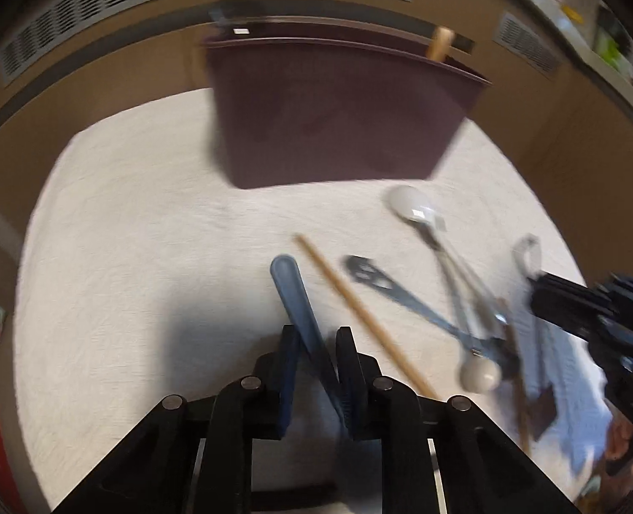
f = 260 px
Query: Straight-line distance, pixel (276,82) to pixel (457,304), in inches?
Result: 6.6
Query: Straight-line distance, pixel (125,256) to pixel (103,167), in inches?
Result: 4.8
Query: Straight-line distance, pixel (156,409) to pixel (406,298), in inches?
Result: 5.4
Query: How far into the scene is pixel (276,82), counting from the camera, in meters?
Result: 0.110
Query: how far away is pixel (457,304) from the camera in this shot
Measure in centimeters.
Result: 14.8
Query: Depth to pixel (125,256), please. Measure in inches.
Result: 5.4
